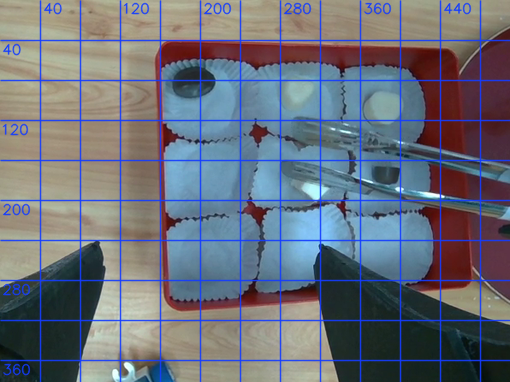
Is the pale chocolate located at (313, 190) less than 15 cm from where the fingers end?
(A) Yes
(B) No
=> B
